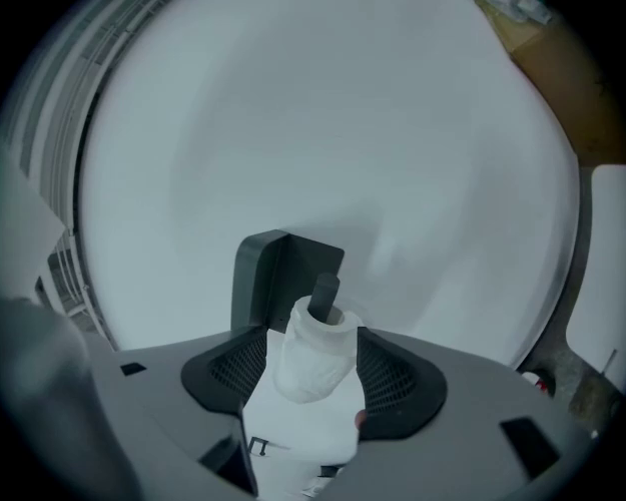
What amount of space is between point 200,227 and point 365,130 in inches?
10.11

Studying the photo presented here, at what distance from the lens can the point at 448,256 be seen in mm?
162

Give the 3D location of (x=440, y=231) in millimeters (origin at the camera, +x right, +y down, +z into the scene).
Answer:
(160, -24, 158)

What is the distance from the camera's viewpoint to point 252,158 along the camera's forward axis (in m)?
0.166

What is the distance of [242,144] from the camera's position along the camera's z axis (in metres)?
0.162

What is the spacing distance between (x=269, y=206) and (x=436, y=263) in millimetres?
224

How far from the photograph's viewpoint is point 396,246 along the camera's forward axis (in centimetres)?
16.8

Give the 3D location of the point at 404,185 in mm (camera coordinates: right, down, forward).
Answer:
(106, -75, 153)

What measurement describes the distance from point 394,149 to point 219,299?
1.070 feet

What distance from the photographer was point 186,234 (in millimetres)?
200

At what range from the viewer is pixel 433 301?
0.174m

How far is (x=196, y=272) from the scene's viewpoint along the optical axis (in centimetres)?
21.4

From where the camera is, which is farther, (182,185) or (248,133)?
(182,185)

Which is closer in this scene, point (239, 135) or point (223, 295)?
point (239, 135)

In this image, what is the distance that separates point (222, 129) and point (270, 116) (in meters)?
0.072

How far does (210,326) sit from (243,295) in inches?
8.45

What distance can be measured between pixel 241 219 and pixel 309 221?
90 millimetres

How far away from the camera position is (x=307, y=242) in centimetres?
17.5

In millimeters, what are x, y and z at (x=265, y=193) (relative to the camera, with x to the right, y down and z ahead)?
(-58, -70, 175)

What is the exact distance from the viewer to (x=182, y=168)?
0.175 metres

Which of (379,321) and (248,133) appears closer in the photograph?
(248,133)
